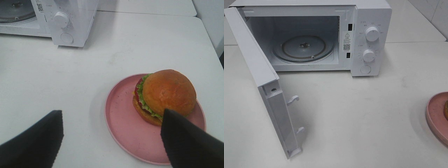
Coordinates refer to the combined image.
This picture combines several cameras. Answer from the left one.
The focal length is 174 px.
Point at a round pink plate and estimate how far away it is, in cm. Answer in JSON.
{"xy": [120, 119], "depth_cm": 37.9}
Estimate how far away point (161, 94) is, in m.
0.32
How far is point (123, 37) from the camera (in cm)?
58.7
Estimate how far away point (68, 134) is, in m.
0.36
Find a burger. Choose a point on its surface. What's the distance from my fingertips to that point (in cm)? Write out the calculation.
Where the fingertips would meet: pixel (112, 122), depth ≈ 12.0 cm
Burger: pixel (165, 94), depth ≈ 31.6 cm
Forward = object depth - fingertip depth = 31.6 - 12.0 = 19.6 cm
Right of the fingertips ≈ 9.6 cm
Down from the fingertips ≈ 0.1 cm
Straight-line distance = √(forward² + right² + down²) = √(19.6² + 9.6² + 0.1²) = 21.8 cm
